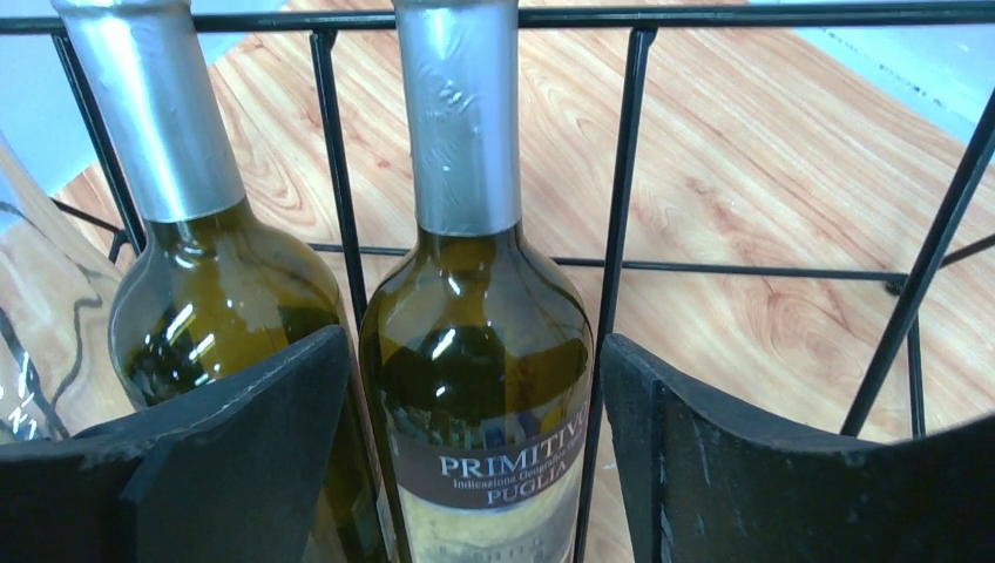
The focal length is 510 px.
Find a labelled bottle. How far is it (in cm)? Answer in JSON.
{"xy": [474, 333], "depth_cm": 13.4}
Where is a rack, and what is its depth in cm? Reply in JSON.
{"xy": [902, 327], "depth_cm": 14.6}
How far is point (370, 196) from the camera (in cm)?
35.2
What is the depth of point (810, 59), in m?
0.334
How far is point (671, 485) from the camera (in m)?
0.088
